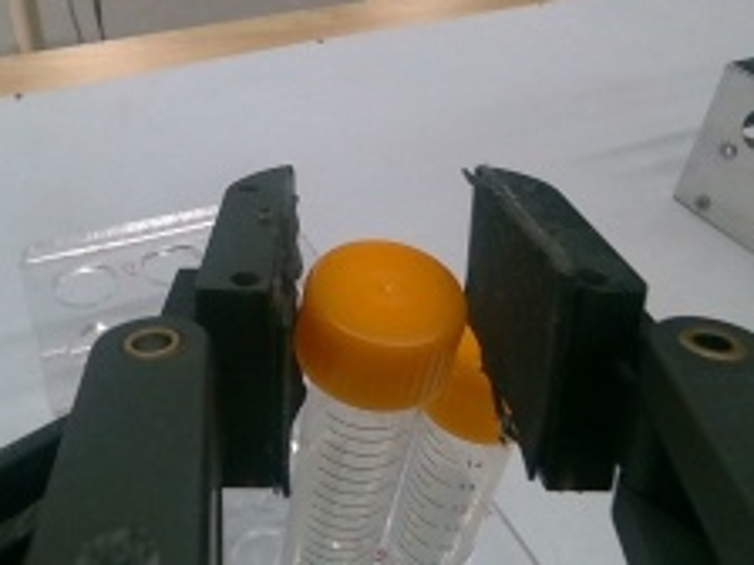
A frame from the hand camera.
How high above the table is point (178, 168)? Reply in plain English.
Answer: Its height is 0.000 meters.
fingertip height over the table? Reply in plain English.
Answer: The drop is 0.136 meters.
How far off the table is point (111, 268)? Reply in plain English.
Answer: Its height is 0.070 meters.
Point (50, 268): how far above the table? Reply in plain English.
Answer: It's 0.070 meters up.
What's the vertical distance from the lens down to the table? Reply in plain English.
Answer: It's 0.204 meters up.
